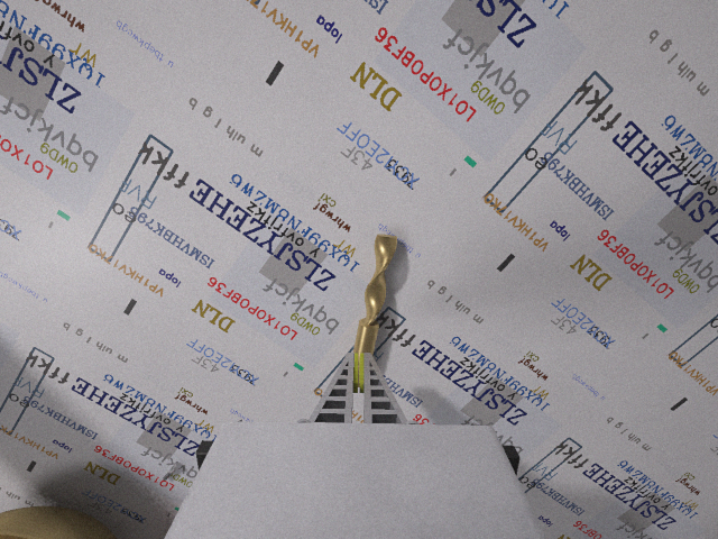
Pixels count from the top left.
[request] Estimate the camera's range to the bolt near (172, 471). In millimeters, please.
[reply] ~258 mm.
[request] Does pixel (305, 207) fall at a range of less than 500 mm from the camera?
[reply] Yes.
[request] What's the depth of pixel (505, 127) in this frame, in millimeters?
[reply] ~186 mm.
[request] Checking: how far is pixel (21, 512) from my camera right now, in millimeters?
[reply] ~242 mm.
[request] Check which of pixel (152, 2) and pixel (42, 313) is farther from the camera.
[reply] Pixel (42, 313).
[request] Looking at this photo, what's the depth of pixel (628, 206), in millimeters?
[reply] ~198 mm.
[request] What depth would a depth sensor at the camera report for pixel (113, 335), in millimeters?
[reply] ~227 mm.
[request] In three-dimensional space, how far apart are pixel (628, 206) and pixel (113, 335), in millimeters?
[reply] ~312 mm.
